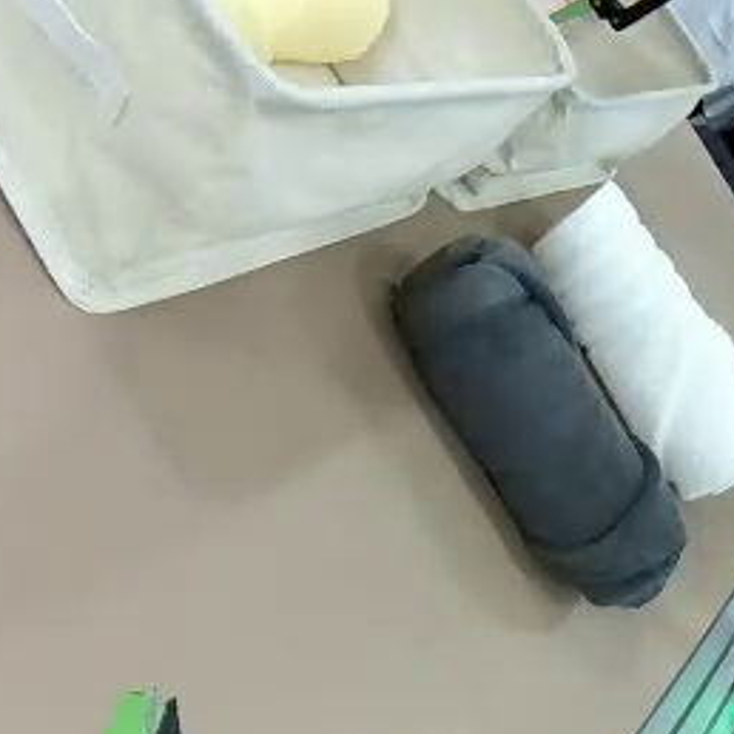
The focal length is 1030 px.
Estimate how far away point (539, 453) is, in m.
0.513
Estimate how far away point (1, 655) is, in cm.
31.7
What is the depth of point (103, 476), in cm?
37.9
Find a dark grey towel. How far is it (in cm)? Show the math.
Position in the image: (487, 331)
Endpoints: (438, 254), (648, 599)
Size in pixels = √((648 − 438)² + (599 − 254)²) = 404 px
Actual size ≈ 20.9 cm
Distance = focal length × actual size ÷ size in pixels = 1030 × 20.9 ÷ 404 = 53.3 cm
